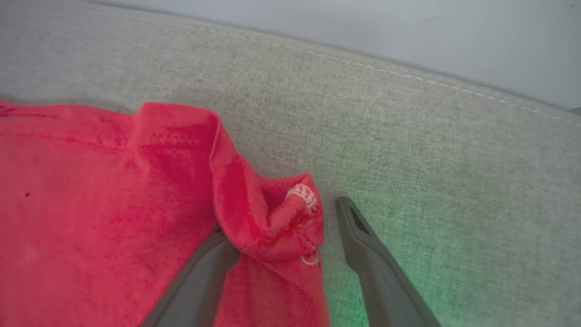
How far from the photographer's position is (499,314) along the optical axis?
9.4 centimetres

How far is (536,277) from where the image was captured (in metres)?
0.098

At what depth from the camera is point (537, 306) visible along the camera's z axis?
0.095 meters

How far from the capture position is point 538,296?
9.6 cm
